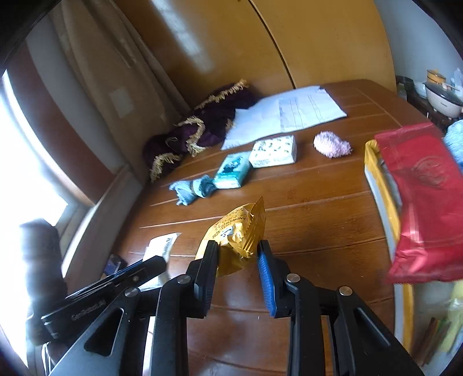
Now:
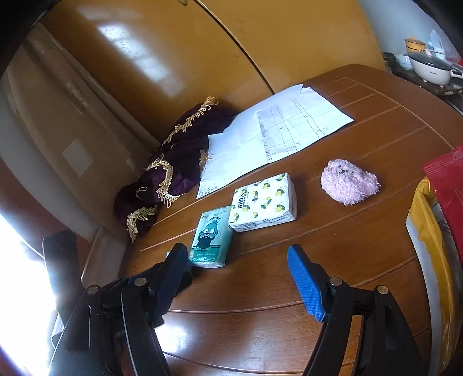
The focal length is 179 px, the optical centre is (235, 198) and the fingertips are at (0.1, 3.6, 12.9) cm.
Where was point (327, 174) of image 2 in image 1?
[318, 137]
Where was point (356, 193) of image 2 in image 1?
[334, 148]
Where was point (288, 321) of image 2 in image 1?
[282, 217]
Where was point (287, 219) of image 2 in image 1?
[289, 160]
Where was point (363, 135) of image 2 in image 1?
[351, 126]
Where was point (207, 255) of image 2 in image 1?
[229, 176]
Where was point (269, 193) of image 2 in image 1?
[280, 144]
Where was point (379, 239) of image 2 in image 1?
[347, 178]
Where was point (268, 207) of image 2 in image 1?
[278, 150]
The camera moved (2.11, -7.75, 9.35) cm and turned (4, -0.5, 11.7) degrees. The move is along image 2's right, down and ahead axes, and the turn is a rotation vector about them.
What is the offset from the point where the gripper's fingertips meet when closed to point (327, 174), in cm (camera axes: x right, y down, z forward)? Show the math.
In image 1: (318, 137)
Lens distortion: too large to triangulate
Depth by eye ≈ 15.3 cm
Right of the camera ≈ 8.7 cm
Down from the camera ≈ -2.3 cm
From the fingertips = (right, down, depth) − fingertips = (8.7, -2.3, 15.3) − (0.1, 3.6, 12.9) = (8.6, -5.9, 2.4) cm
Between the fingers? no
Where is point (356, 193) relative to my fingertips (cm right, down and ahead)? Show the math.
In image 1: (334, 148)
Lens distortion: too large to triangulate
Depth by eye ≈ 12.8 cm
Right of the camera ≈ 10.4 cm
Down from the camera ≈ -0.5 cm
From the fingertips = (right, down, depth) − fingertips = (10.4, -0.5, 12.8) − (0.1, 3.6, 12.9) = (10.3, -4.1, -0.1) cm
Between the fingers? no
